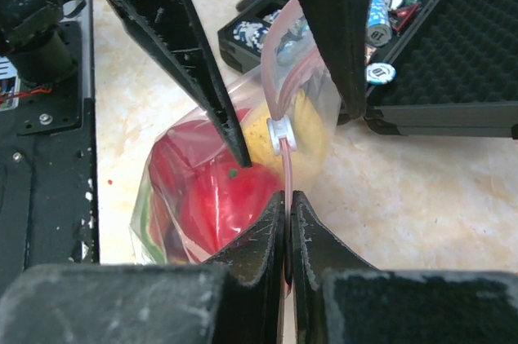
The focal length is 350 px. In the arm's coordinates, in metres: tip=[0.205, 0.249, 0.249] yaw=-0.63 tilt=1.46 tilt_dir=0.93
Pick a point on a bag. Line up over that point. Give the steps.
Bag: pixel (203, 196)
Spot straight below the gripper: (269, 306)
Offset right in the picture ≈ -0.048 m
Offset up in the picture ≈ 0.028 m
Picture right, in the arm's axes = (cos(yaw), sin(yaw)) = (cos(-0.63), sin(-0.63)) = (0.808, -0.589)
Picture up, in the arm's axes = (-sin(yaw), cos(yaw)) = (0.589, 0.808)
Move = offset right × picture right + offset up × picture up = -0.048 × (0.808, -0.589) + 0.028 × (0.589, 0.808) = (-0.022, 0.051) m
New position = tip + move = (0.205, 0.249) + (-0.022, 0.051) = (0.183, 0.300) m
Distance to move = √((-0.022)² + 0.051²) = 0.056 m
Lined up before the move (within 0.02 m)? 0.056 ≥ 0.02, so no
